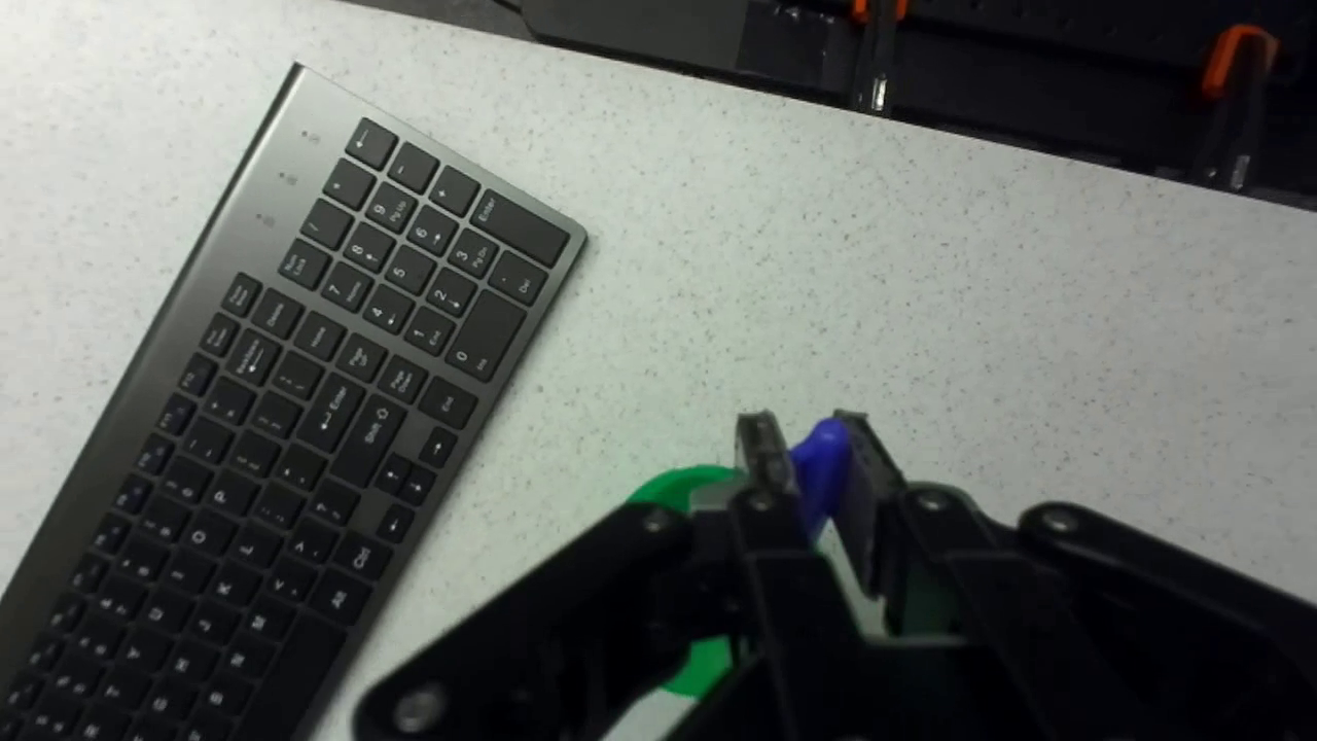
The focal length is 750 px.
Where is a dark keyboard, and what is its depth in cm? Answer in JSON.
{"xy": [309, 433], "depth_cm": 31.8}
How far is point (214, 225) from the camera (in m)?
0.310
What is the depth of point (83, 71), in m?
0.326
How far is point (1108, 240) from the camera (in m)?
0.330
